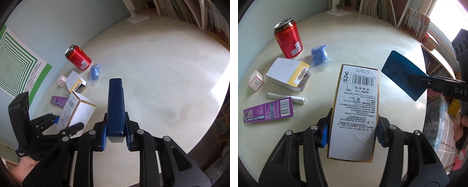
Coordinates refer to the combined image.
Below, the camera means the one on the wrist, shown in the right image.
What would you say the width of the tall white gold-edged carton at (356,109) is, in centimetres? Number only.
4.7
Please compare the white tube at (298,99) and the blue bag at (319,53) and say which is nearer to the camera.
white tube
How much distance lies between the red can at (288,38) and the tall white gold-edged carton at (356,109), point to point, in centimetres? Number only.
22.3
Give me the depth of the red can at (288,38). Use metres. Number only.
0.144
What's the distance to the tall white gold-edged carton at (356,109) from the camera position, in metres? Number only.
0.087
